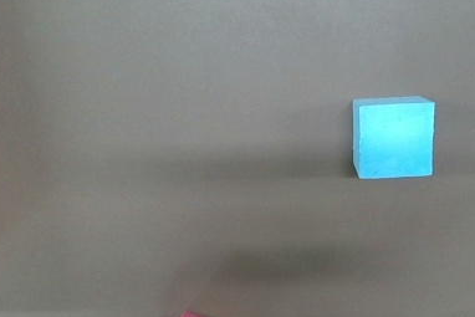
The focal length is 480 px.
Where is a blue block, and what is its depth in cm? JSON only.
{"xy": [394, 127], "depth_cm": 38.6}
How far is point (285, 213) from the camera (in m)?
0.472
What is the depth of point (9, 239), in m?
0.474
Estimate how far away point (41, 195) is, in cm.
46.0
